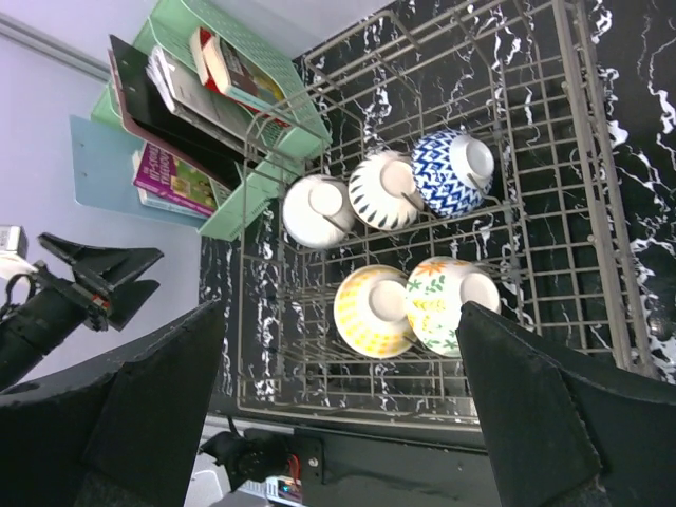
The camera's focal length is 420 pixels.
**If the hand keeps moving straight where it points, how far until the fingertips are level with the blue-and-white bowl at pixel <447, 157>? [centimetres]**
31.7 centimetres.

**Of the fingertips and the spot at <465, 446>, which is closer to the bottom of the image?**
The spot at <465, 446>.

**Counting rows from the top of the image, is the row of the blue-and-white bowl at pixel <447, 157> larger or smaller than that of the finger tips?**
Smaller.

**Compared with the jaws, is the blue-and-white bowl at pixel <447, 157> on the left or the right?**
Right.

